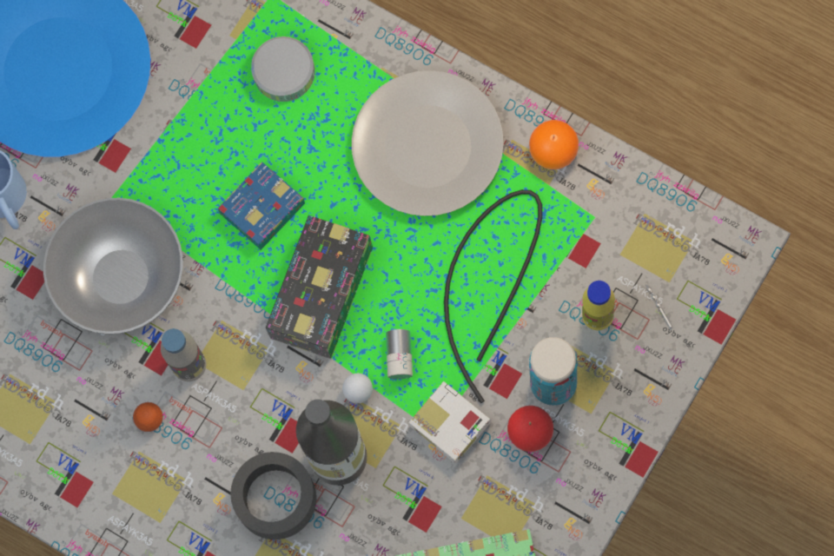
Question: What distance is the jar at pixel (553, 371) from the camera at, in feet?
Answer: 10.8 ft.

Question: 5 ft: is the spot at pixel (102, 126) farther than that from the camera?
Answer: Yes.

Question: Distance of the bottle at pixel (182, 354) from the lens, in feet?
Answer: 11.0 ft.

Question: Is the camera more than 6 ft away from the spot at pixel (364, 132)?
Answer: Yes.

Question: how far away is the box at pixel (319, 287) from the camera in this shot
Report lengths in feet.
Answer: 11.2 ft.

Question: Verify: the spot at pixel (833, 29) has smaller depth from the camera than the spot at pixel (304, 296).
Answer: No.

